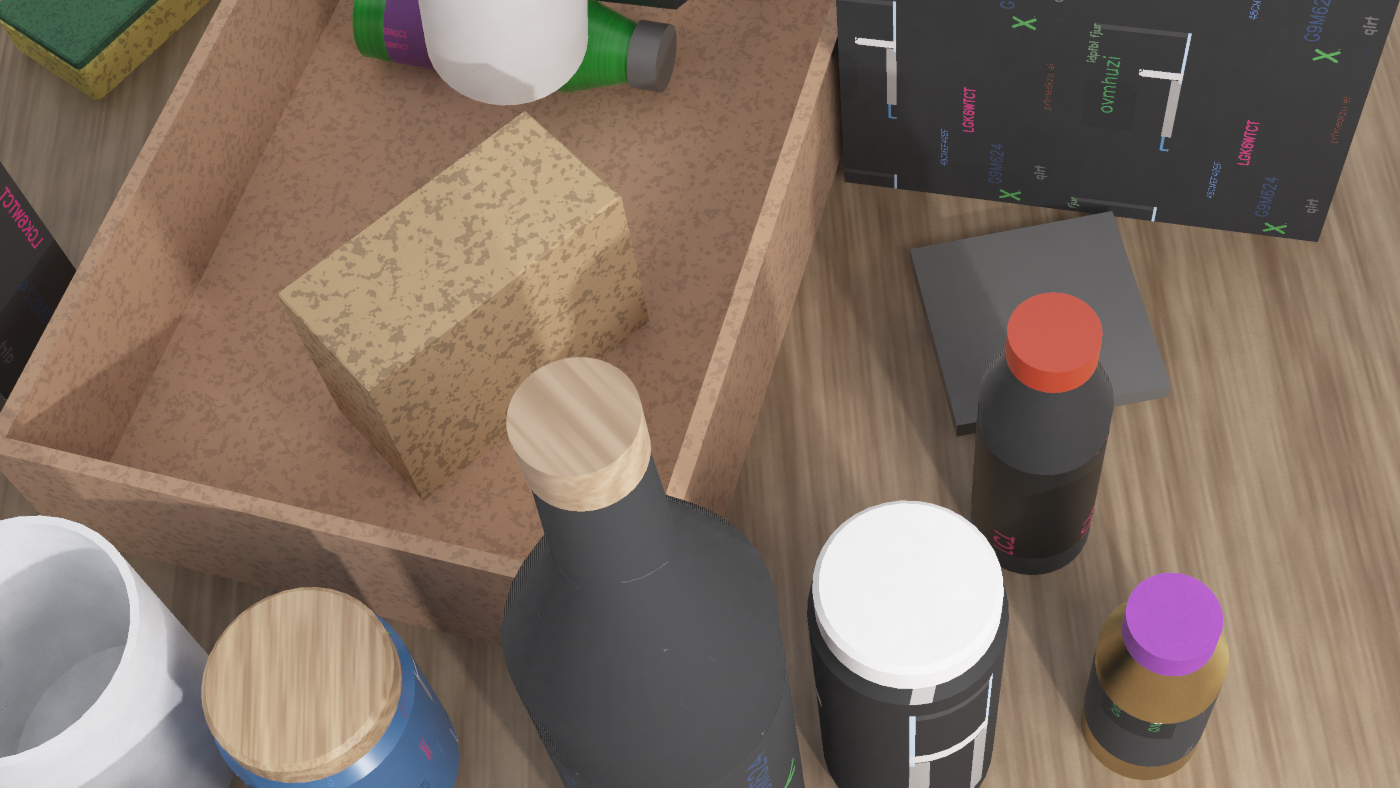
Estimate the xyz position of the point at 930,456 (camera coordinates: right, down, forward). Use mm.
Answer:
(91, 25, 731)

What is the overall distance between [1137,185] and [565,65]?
0.241m

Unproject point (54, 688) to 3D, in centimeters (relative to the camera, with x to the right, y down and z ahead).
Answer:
(-24.8, 11.3, 71.3)

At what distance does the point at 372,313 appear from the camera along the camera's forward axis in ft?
2.225

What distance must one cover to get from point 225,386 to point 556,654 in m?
0.348

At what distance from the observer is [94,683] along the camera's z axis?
71.3 centimetres

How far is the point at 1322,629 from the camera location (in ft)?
2.233

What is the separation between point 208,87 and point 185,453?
0.154 m

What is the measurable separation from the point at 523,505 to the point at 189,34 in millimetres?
311

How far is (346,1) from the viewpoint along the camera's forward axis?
87.7 centimetres

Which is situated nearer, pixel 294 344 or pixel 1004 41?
pixel 1004 41

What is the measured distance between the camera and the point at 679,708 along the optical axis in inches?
18.89

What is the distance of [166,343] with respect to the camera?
2.583 ft

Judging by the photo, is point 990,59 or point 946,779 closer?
point 946,779

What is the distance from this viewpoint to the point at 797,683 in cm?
69.0

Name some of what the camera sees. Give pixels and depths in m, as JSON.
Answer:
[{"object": "bottle", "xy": [1042, 435], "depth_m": 0.613}, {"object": "jar", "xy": [907, 648], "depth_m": 0.539}]

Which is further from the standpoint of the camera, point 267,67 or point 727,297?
point 267,67

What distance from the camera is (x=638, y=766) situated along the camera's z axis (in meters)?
0.496
